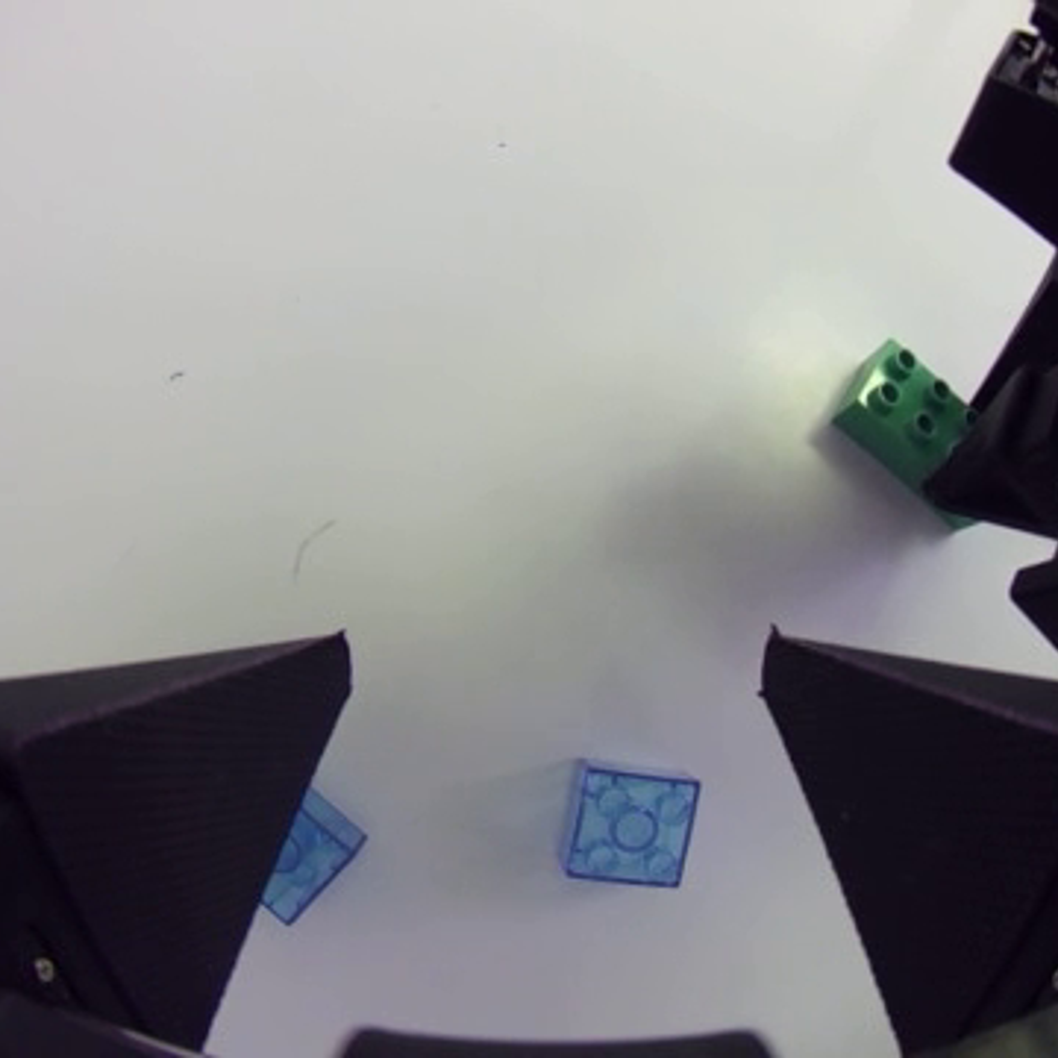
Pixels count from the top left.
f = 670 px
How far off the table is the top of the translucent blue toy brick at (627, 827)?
0.021 metres
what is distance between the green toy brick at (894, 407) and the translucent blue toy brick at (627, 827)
0.148 metres
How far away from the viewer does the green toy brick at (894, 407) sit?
0.191 metres
